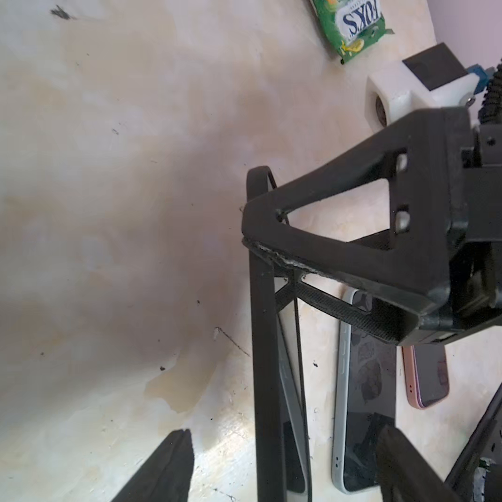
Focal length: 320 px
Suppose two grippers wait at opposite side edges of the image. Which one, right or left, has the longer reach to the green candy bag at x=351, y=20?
left
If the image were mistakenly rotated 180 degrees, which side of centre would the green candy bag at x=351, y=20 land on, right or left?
left
